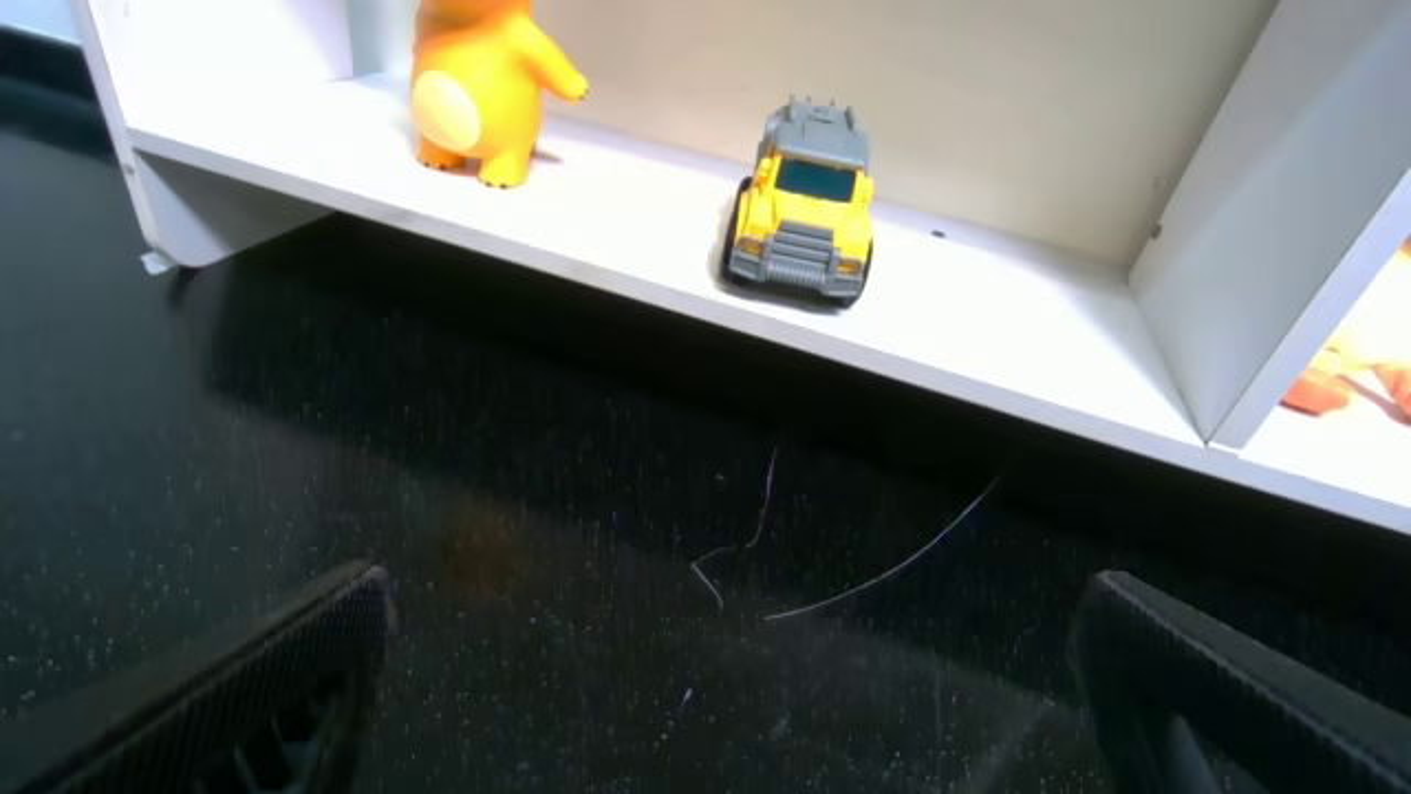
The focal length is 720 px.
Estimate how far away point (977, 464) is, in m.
0.40
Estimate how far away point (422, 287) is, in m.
0.46
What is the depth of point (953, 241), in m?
0.42
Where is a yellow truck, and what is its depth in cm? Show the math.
Pixel: (801, 221)
Edges: (742, 185), (867, 211)
Apparent span = sqrt((867 - 742)^2 + (211 - 185)^2) = 128 px
True span ≈ 5.5 cm
Distance from the camera = focal length * true span / apparent span = 720 * 5.5 / 128 = 30.9 cm
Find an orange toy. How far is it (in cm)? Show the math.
Pixel: (492, 58)
Edges: (413, 93), (585, 93)
Apparent span = 585 - 413 = 172 px
True span ≈ 8.5 cm
Distance from the camera = focal length * true span / apparent span = 720 * 8.5 / 172 = 35.6 cm
